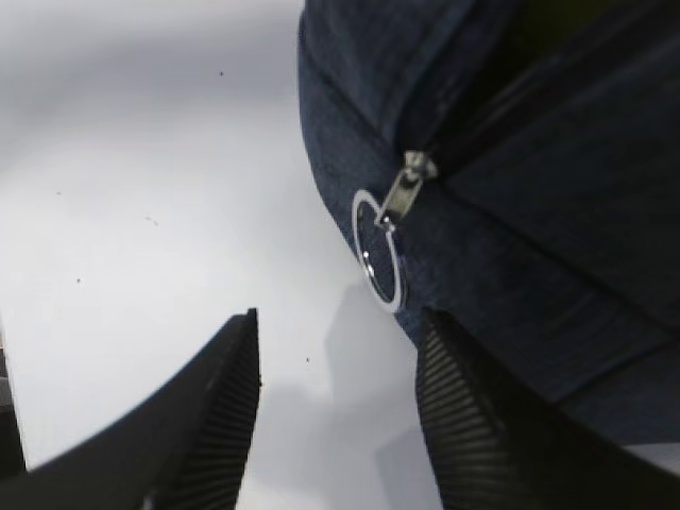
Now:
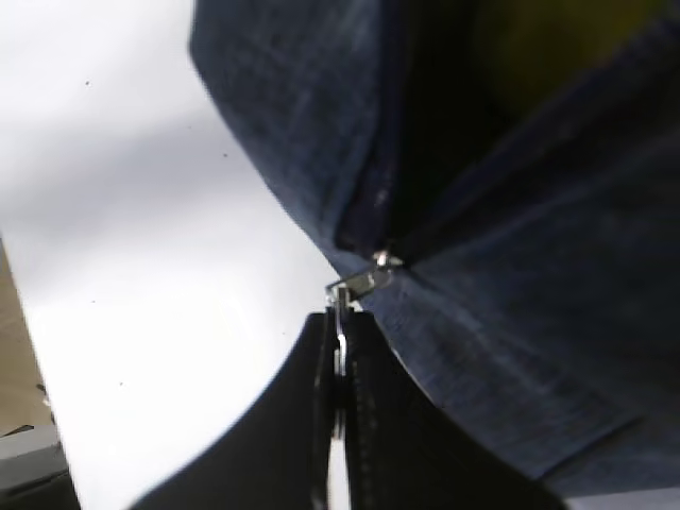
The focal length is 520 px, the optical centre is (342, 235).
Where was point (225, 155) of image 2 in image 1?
[222, 80]
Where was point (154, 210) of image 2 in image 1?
[137, 120]
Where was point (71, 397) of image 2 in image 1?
[18, 296]
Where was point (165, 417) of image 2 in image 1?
[123, 328]
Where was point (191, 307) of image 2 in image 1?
[167, 223]
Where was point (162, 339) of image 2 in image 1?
[130, 250]
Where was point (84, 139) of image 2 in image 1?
[68, 35]
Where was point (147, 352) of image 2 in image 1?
[111, 261]
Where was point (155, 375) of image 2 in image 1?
[118, 285]
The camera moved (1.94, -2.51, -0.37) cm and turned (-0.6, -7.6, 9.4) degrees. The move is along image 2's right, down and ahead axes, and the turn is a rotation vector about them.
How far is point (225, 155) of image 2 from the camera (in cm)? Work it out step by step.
Match in image 1: (222, 80)
Lens distortion: small
With the camera's turn undone = (222, 80) rotated by (0.6, 7.6, -9.4) degrees = (269, 94)
Parallax in y = 94 − 155 = -61 px
Pixels from centre = 94 − 235 = -141 px
Depth = (focal length × move down − pixels from centre × move ahead) / parallax = (520 × (-2.51) − (-141) × (-0.37)) / (-61) = (-1305.2 − 52.17) / (-61) = -1357.37 / (-61) = 22.3 cm
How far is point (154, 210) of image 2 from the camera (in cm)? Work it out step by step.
Match in image 1: (137, 120)
Lens distortion: small
With the camera's turn undone = (137, 120) rotated by (0.6, 7.6, -9.4) degrees = (197, 148)
Parallax in y = 148 − 210 = -62 px
Pixels from centre = 148 − 235 = -87 px
Depth = (focal length × move down − pixels from centre × move ahead) / parallax = (520 × (-2.51) − (-87) × (-0.37)) / (-62) = (-1305.2 − 32.19) / (-62) = -1337.39 / (-62) = 21.6 cm
